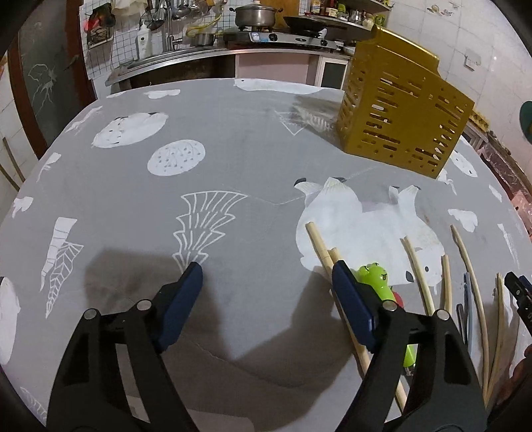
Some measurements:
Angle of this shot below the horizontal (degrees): 53 deg
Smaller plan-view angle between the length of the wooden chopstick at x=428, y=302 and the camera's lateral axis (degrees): 82 deg
